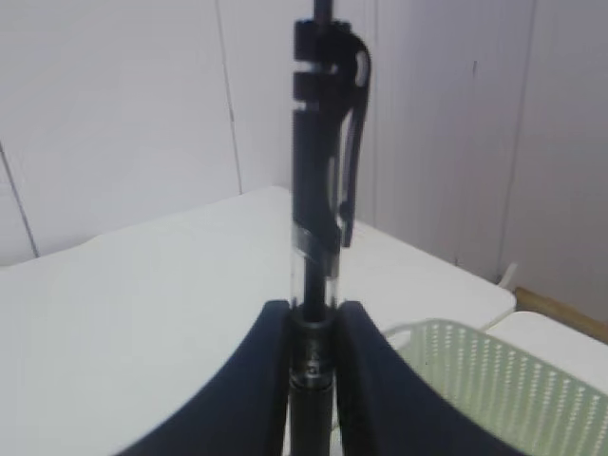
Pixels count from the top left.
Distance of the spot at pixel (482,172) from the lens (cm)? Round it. 149 centimetres
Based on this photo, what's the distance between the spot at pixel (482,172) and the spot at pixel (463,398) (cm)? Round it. 116 centimetres
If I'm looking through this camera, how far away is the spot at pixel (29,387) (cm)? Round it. 52 centimetres
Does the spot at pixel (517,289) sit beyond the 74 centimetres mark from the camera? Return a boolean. True
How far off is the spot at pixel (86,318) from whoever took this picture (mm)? 627 millimetres
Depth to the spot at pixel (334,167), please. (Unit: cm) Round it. 9 centimetres
